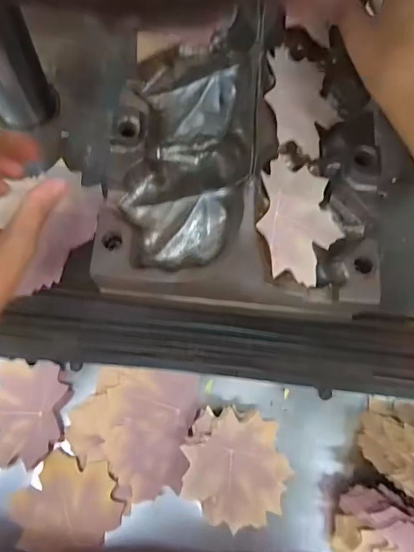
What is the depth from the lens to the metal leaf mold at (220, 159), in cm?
29.2
